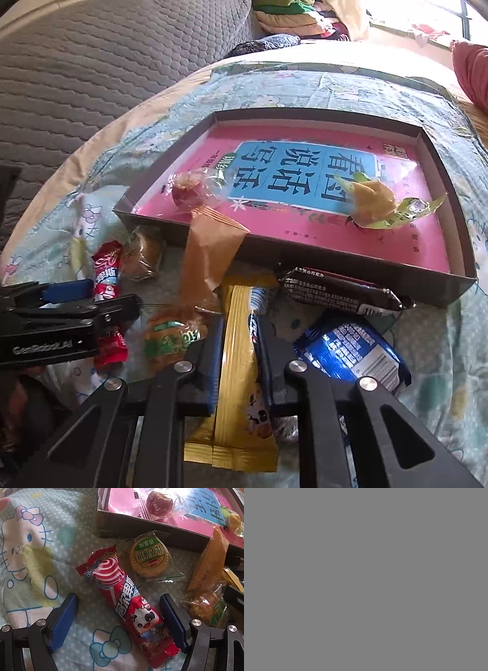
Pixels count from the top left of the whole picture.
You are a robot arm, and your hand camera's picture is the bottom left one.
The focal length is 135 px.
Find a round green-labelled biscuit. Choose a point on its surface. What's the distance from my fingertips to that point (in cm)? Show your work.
Where the fingertips would meet: pixel (120, 595), depth ≈ 13.1 cm
Round green-labelled biscuit: pixel (148, 560), depth ≈ 11.1 cm
Ahead = object depth - fingertip depth = 11.1 - 13.1 = -2.0 cm
Right of the fingertips ≈ 2.4 cm
Down from the fingertips ≈ -3.5 cm
Total distance = √(ahead² + right² + down²) = √((-2.0)² + 2.4² + (-3.5)²) = 4.7 cm
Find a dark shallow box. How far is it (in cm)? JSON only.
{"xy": [136, 532], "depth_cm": 12.7}
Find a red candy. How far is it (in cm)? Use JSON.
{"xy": [159, 504], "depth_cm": 13.3}
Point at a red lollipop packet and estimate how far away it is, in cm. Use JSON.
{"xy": [129, 597], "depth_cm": 9.6}
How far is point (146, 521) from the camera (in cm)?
11.3
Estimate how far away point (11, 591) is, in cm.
9.0
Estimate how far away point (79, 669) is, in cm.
8.0
